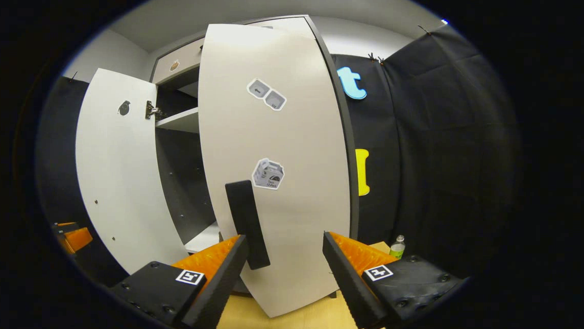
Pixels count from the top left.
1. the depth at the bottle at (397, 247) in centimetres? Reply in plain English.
48.3 cm or so.
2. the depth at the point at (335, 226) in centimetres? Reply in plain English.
31.2 cm or so.
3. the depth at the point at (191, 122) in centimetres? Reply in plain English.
42.0 cm or so.
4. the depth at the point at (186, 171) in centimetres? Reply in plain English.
48.8 cm or so.
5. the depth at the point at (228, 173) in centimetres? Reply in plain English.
26.8 cm or so.
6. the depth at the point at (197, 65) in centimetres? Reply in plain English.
29.4 cm or so.
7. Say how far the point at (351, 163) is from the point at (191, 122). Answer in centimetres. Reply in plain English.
roughly 46.4 cm
